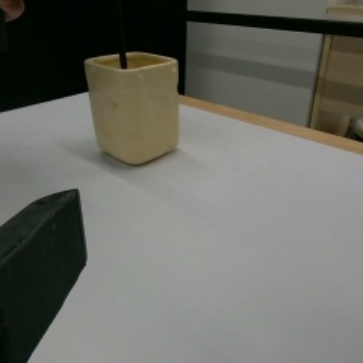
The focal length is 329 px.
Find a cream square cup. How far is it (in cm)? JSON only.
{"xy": [133, 108], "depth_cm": 33.7}
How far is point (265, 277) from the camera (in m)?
0.237
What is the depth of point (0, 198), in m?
0.317
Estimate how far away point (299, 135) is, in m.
0.508
